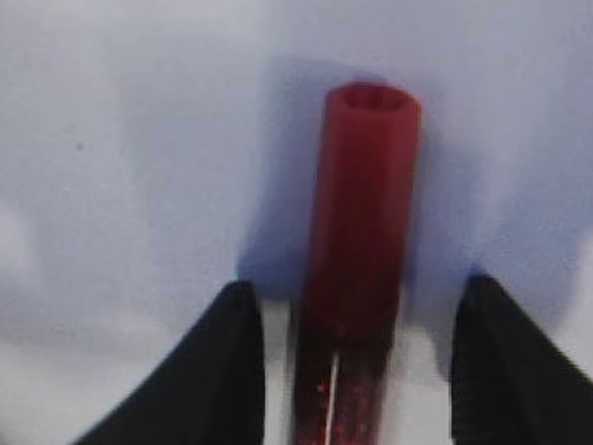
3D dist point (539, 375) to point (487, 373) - 0.8 centimetres
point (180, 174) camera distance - 11.6 centimetres
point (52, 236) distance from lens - 12.6 centimetres
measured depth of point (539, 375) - 8.9 centimetres
